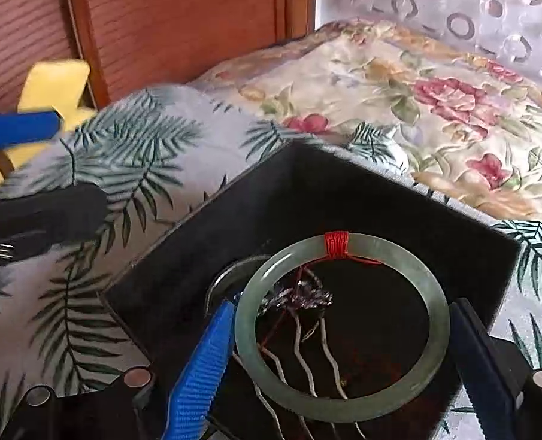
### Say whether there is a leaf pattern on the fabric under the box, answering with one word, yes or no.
Yes

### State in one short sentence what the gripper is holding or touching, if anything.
The gripper is holding a pale green ring-shaped bangle with red thread wrapped around part of it.

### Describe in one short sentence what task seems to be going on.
A piece of jewelry seems to be being put into or taken out of a black open box.

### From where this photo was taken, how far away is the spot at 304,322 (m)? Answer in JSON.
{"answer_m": 0.170}

